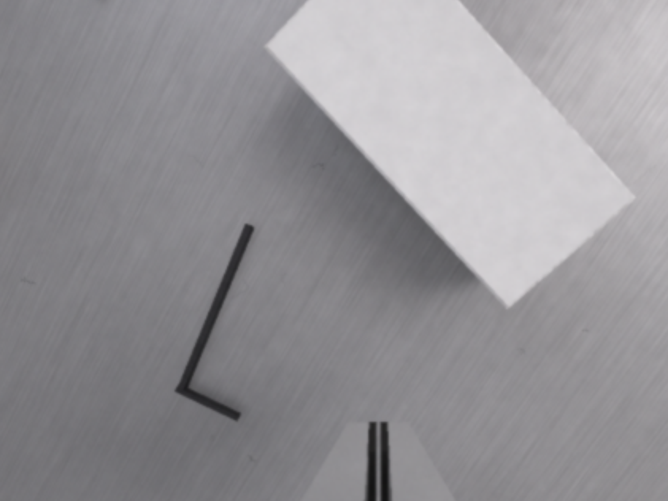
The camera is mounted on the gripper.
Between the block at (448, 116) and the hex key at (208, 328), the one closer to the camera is the block.
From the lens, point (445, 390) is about 176 mm away.
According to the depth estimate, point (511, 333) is 169 mm from the camera.
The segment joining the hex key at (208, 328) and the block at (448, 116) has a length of 110 mm.
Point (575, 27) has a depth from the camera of 156 mm.
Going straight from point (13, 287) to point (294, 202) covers 108 mm.
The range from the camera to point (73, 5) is 183 mm.
